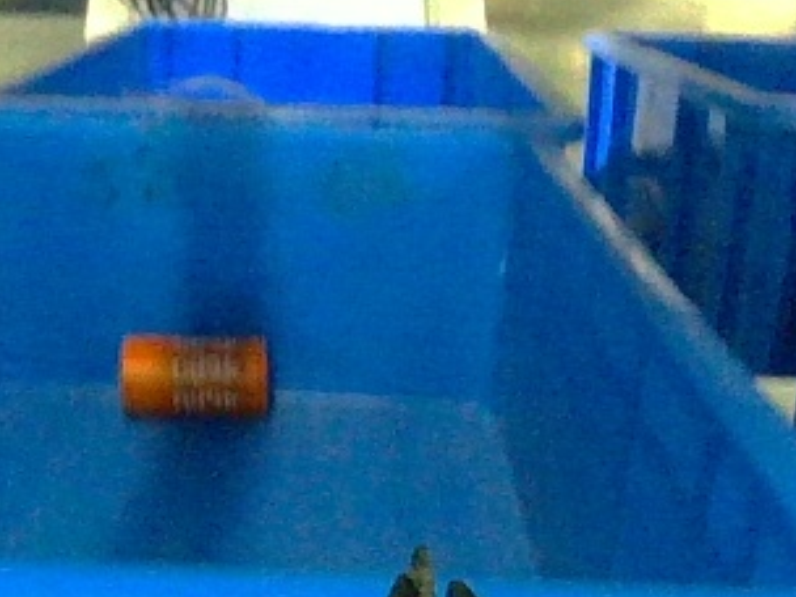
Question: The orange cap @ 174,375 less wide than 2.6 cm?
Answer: No.

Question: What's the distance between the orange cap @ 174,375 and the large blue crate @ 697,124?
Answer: 385 mm.

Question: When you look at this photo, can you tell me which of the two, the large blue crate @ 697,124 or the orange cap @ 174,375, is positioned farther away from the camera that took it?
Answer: The large blue crate.

